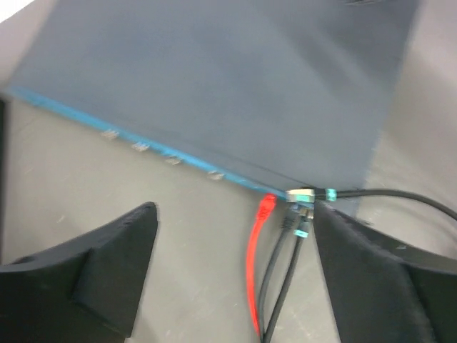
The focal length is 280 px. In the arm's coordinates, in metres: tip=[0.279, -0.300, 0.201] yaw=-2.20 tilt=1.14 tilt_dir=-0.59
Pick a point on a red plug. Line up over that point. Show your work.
Red plug: pixel (268, 205)
Going straight down, the gripper lands at: (248, 230)
Offset right in the image ≈ 0.022 m
Offset up in the image ≈ 0.024 m
Image right, in the arm's axes = (cos(yaw), sin(yaw)) = (cos(-2.20), sin(-2.20)) = (-0.589, -0.808)
Image up, in the arm's axes = (-sin(yaw), cos(yaw)) = (0.808, -0.589)
Move = offset right × image right + offset up × image up = 0.022 × (-0.589, -0.808) + 0.024 × (0.808, -0.589) = (0.006, -0.032) m
New position = tip + move = (0.279, -0.300) + (0.006, -0.032) = (0.285, -0.332) m
Length of the move = √(0.006² + (-0.032)²) = 0.033 m
Already lined up (within 0.02 m)? 0.033 ≥ 0.02, so no
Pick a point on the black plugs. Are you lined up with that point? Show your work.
Black plugs: pixel (302, 223)
Going straight down, the gripper lands at: (248, 230)
Offset right in the image ≈ 0.056 m
Offset up in the image ≈ 0.004 m
Image right, in the arm's axes = (cos(yaw), sin(yaw)) = (cos(-2.20), sin(-2.20)) = (-0.589, -0.808)
Image up, in the arm's axes = (-sin(yaw), cos(yaw)) = (0.808, -0.589)
Move = offset right × image right + offset up × image up = 0.056 × (-0.589, -0.808) + 0.004 × (0.808, -0.589) = (-0.030, -0.048) m
New position = tip + move = (0.279, -0.300) + (-0.030, -0.048) = (0.249, -0.348) m
Length of the move = √((-0.030)² + (-0.048)²) = 0.057 m
Lined up (within 0.02 m)? 0.057 ≥ 0.02, so no
